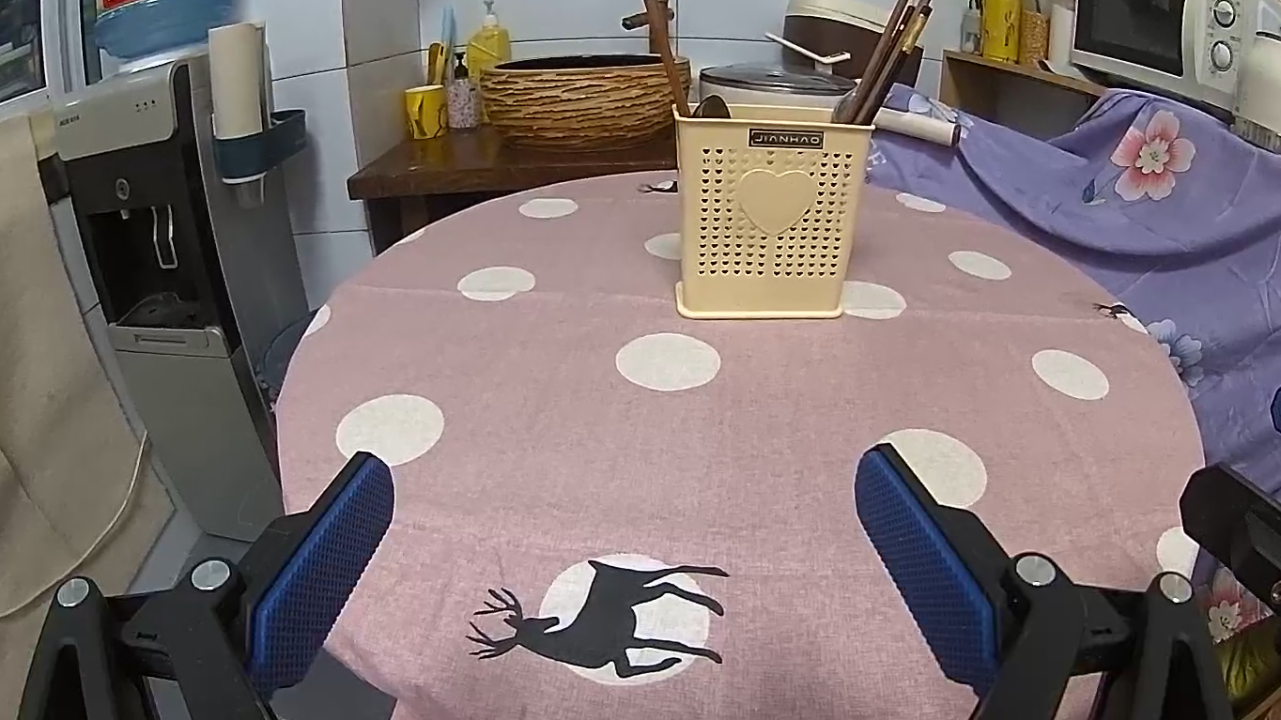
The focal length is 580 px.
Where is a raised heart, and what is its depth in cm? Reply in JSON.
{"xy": [772, 210], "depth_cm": 40.1}
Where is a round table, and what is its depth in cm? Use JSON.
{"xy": [815, 406], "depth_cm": 34.2}
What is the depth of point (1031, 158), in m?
0.79
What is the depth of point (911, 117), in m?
0.82
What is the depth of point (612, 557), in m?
0.25
